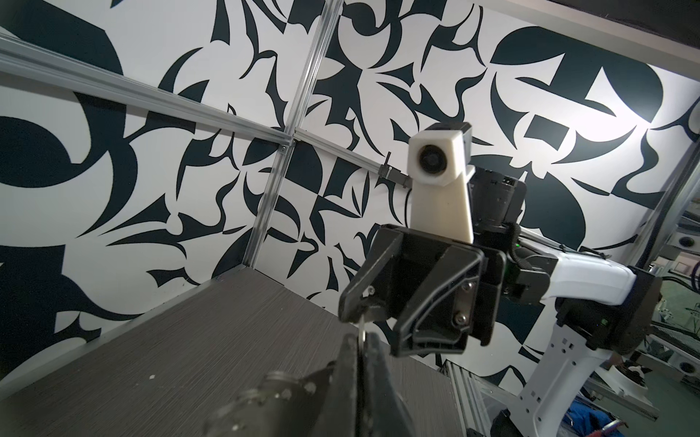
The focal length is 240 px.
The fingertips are 38 centimeters off the work surface.
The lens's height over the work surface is 44 centimeters.
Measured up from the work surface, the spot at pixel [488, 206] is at 45 centimeters.
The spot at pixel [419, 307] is 39 centimeters above the work surface.
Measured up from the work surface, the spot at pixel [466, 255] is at 42 centimeters.
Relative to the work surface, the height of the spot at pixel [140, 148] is 32 centimeters.
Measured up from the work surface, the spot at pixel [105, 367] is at 0 centimeters.
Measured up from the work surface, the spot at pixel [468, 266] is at 41 centimeters.
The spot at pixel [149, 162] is 30 centimeters above the work surface.
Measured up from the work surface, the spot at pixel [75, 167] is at 28 centimeters.
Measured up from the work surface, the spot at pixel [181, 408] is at 0 centimeters.
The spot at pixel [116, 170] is 28 centimeters above the work surface.
